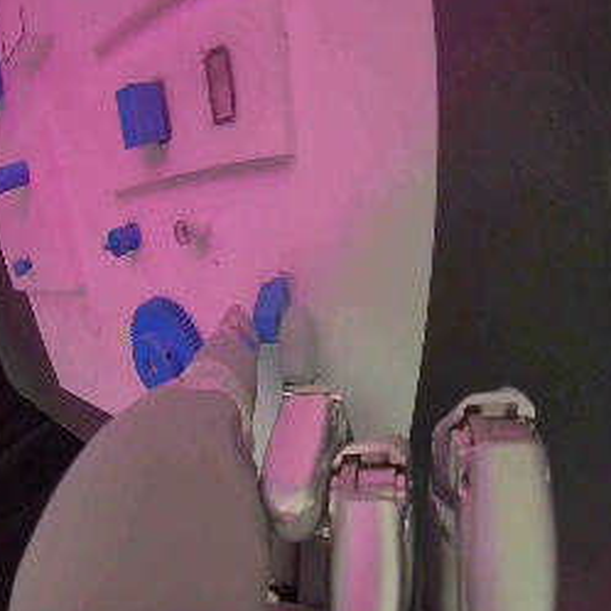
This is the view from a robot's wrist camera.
| range to pixel (74,420) (cm) | 33.0 |
| pixel (322,185) depth value (cm) | 13.0 |
| depth of pixel (65,374) (cm) | 29.4 |
| depth at pixel (55,244) (cm) | 20.5 |
